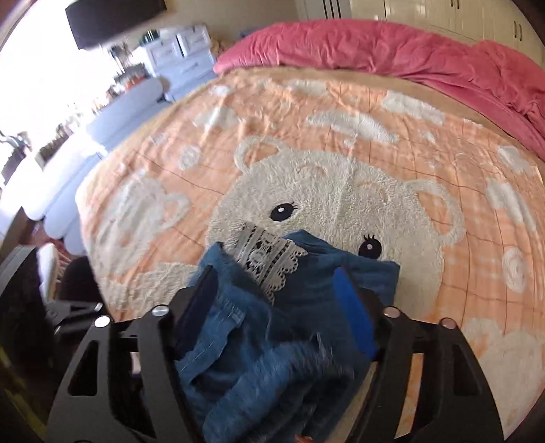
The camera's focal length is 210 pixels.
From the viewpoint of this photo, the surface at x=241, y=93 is 52.6 cm away.
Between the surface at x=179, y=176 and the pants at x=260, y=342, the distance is 32.2 cm.
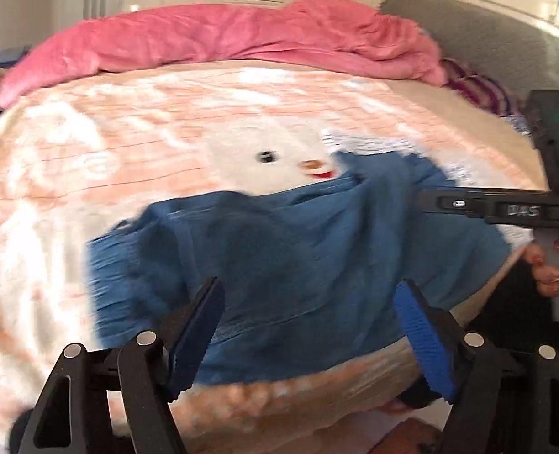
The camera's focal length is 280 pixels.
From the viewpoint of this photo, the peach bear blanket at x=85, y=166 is 30.9 cm away.
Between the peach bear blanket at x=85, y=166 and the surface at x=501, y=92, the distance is 155.6 cm.
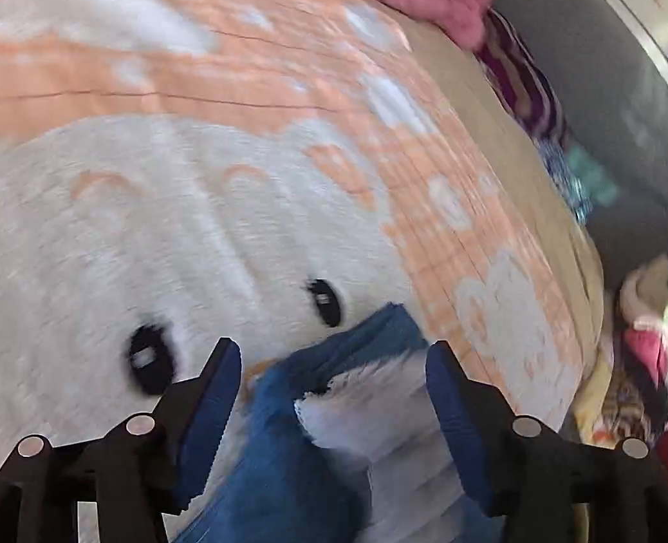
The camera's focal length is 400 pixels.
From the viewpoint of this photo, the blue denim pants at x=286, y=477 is 15.3 cm away.
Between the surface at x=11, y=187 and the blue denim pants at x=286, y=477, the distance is 17.3 cm.
